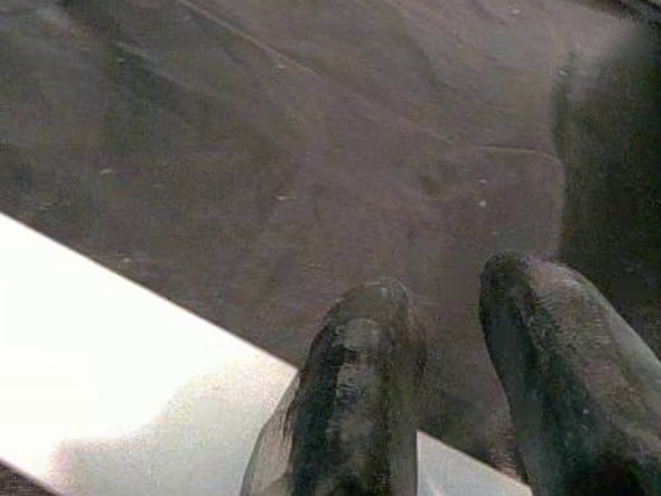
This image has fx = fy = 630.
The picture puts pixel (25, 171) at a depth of 0.153 meters.
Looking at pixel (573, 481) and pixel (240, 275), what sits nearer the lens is pixel (573, 481).
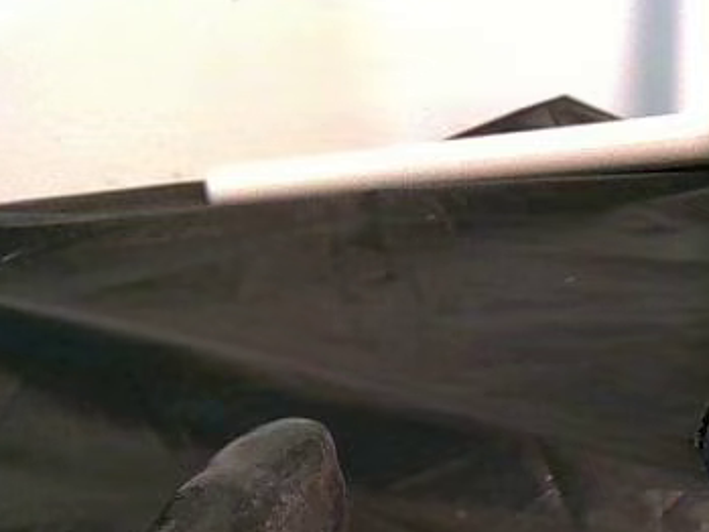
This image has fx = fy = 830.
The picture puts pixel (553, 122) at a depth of 0.558 meters.
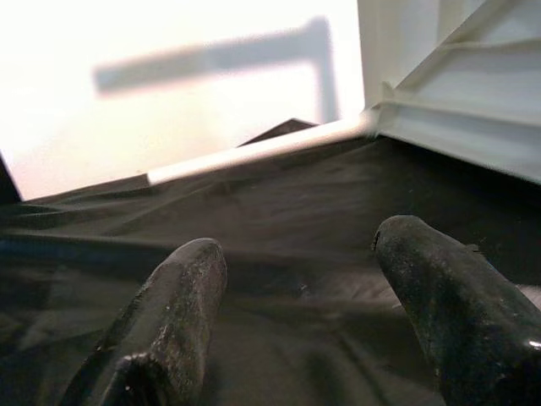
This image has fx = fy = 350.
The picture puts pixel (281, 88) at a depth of 0.555 meters.
